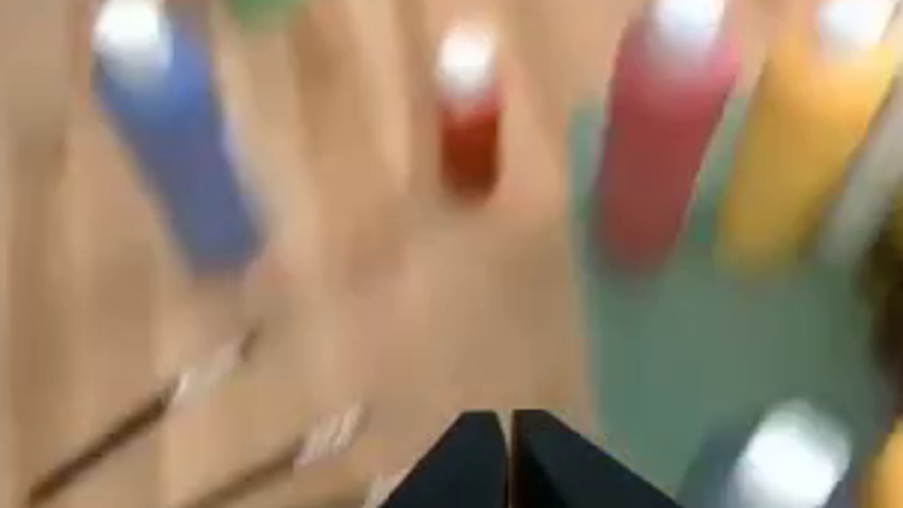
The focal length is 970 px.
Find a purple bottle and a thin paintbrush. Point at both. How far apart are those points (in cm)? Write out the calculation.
Purple bottle: at (153, 79), depth ≈ 39.8 cm
Thin paintbrush: at (201, 378), depth ≈ 48.7 cm
Gap across the image ≈ 13.0 cm
Depth gap = 48.7 − 39.8 = 8.9 cm
Straight-line distance = √(gap across the image² + depth gap²) = √(13.0² + 8.9²) = 15.8 cm
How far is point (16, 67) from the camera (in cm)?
59.7
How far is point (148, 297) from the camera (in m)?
0.513
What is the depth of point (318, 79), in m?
0.578
